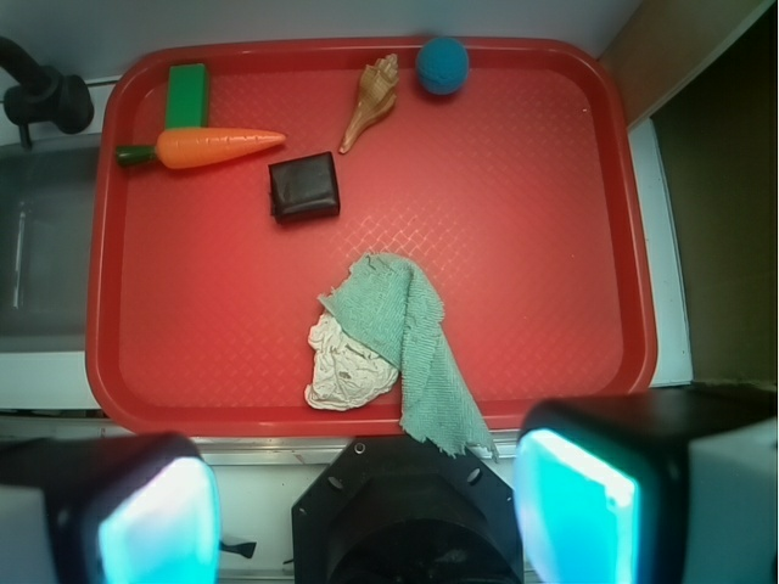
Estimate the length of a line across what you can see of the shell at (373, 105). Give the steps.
True span: about 2.5 cm
Edges: (357, 100), (389, 110)
Apparent span = sqrt((389 - 357)^2 + (110 - 100)^2) = 34 px
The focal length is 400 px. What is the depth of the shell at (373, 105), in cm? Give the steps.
Distance = focal length * true span / apparent span = 400 * 2.5 / 34 = 29.4 cm
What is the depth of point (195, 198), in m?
0.290
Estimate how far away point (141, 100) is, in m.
0.297
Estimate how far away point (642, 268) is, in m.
0.277
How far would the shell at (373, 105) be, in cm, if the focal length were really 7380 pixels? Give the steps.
Distance = focal length * true span / apparent span = 7380 * 2.5 / 34 = 542.6 cm
